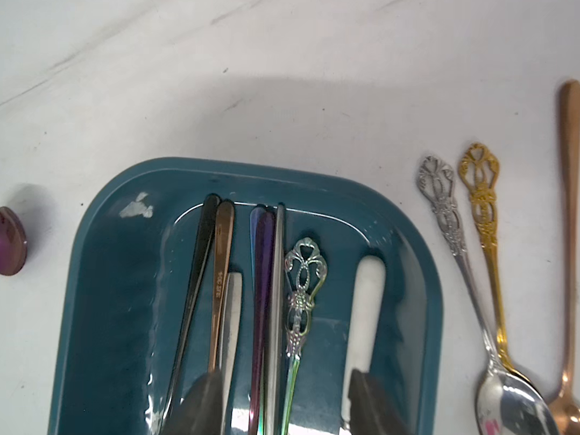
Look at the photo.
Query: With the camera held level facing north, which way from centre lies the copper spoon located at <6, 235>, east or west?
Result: west
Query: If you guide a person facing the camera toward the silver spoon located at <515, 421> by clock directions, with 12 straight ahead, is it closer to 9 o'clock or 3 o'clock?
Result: 9 o'clock
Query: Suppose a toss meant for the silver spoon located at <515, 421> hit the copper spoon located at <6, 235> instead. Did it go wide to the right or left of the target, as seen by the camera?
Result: left
